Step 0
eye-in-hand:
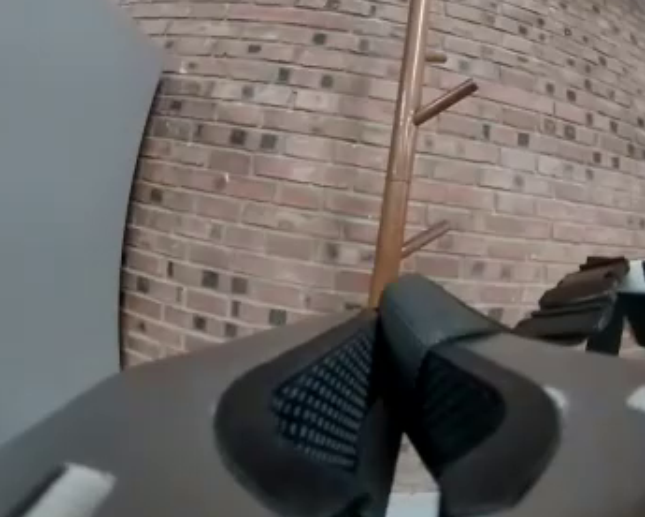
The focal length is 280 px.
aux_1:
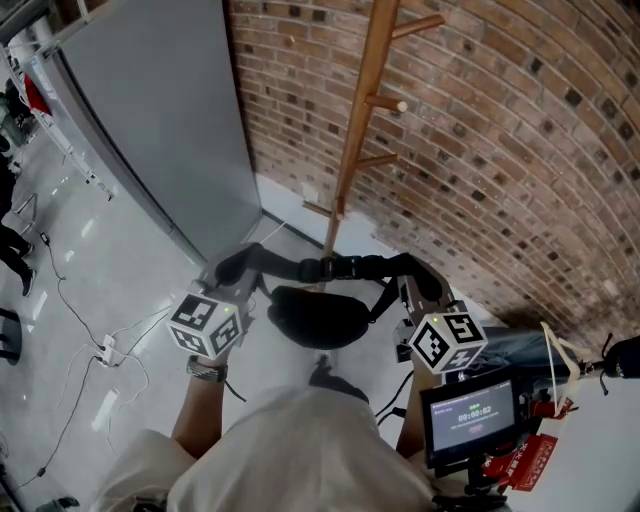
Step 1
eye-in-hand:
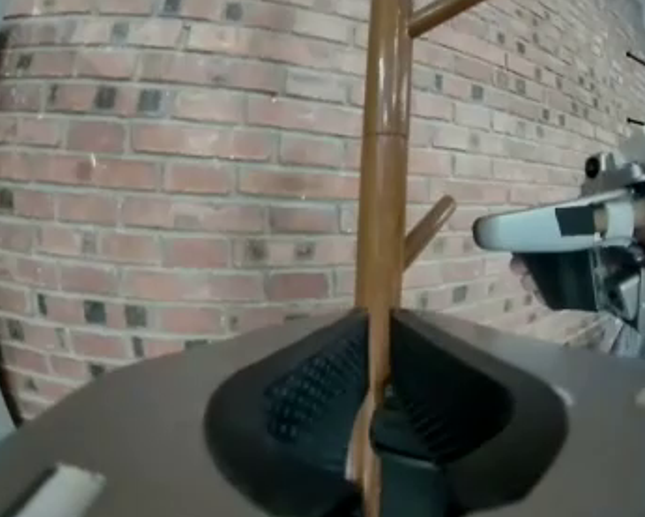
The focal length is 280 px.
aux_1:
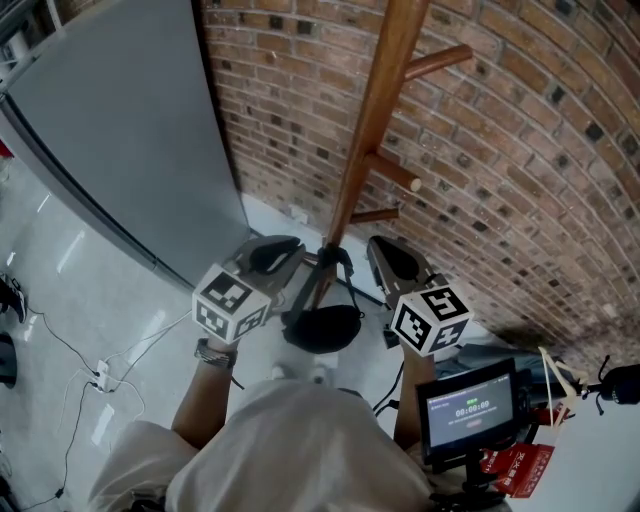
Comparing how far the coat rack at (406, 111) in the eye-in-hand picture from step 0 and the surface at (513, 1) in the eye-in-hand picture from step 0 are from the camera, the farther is the surface at (513, 1) in the eye-in-hand picture from step 0.
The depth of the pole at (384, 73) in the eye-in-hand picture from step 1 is 0.151 meters.
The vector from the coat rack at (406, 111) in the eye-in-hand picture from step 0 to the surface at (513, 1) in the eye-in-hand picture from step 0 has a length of 0.737 meters.
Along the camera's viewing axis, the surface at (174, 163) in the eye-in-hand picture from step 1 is 0.420 meters out.
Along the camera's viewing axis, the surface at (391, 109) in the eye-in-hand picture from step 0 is 0.585 meters out.
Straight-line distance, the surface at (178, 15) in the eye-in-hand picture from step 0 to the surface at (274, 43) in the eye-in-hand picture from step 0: 0.334 meters.
